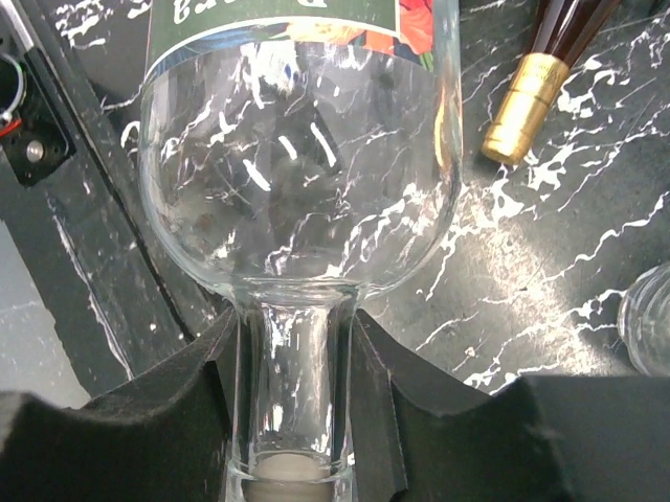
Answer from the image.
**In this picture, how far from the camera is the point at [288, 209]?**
9.6 cm

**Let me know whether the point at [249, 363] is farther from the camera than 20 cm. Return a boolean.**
false

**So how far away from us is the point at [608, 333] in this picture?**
32.1 cm

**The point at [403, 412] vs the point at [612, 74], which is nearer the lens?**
the point at [403, 412]

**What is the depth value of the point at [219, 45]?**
9.4 cm

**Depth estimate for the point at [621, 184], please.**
32.3 cm

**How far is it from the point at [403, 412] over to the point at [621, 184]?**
32.3 cm

